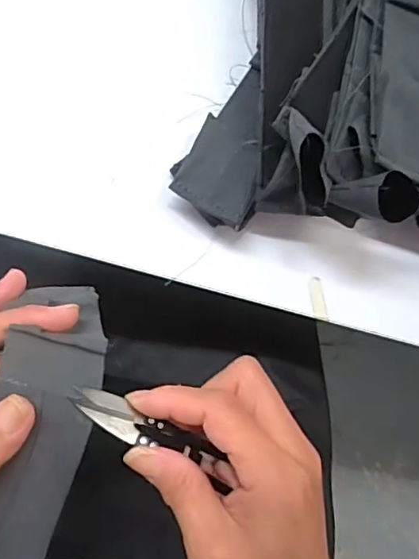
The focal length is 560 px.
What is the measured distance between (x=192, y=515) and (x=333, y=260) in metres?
0.20

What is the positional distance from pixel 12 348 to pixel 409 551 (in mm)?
1322

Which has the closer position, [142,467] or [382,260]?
[142,467]

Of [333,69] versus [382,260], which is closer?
[333,69]

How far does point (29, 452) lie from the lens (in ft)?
0.77

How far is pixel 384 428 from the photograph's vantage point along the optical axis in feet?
4.23

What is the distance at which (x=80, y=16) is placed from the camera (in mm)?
358

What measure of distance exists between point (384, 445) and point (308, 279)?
3.410 ft

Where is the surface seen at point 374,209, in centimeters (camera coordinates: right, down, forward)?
(8.2, -3.5, 28.7)

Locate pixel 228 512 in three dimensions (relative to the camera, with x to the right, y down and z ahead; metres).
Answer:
(0.008, 0.094, 0.230)

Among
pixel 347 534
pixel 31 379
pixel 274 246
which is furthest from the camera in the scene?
pixel 347 534

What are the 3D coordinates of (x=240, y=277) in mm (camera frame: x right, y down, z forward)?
(19, -1, 361)

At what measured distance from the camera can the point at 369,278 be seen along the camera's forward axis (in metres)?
0.39

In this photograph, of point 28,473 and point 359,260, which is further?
point 359,260

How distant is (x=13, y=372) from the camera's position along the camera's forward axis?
229mm

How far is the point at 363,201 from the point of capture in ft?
0.94

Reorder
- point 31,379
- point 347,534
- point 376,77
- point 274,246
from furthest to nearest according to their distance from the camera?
point 347,534 → point 274,246 → point 376,77 → point 31,379

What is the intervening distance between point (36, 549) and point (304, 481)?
11.7 centimetres

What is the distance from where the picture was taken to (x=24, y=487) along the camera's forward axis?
0.24m

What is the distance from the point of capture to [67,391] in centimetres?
23.5

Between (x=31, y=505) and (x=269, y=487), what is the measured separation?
101mm

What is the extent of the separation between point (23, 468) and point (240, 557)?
0.313 feet

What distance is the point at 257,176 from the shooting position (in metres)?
0.33
